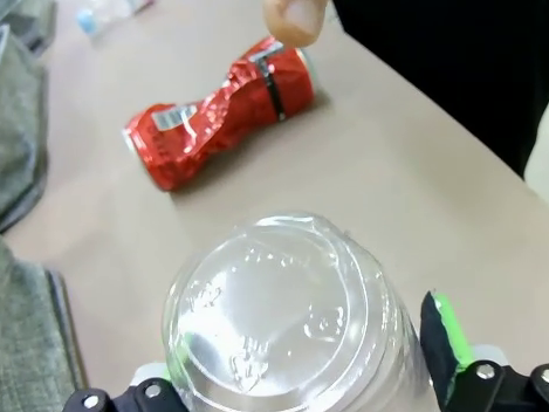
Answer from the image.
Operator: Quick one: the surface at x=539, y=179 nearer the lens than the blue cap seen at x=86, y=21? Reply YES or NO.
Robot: NO
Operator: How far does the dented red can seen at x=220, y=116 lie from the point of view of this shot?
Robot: 25.2 cm
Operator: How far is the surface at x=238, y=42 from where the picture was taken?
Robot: 36.3 cm
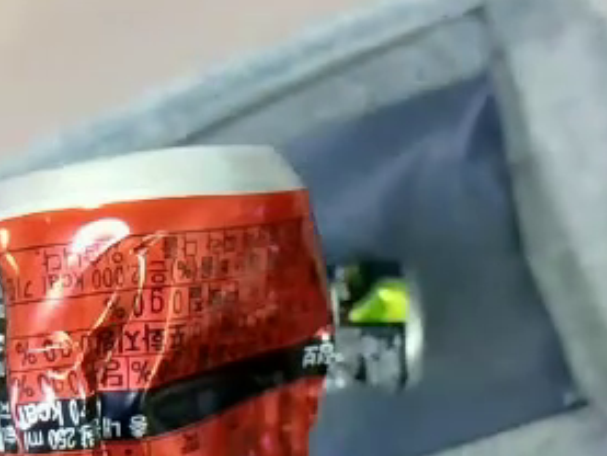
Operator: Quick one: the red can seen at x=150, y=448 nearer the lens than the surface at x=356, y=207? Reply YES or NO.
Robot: YES
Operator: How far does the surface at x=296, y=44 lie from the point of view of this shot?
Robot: 26.3 cm
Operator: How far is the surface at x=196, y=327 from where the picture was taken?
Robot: 9.7 cm
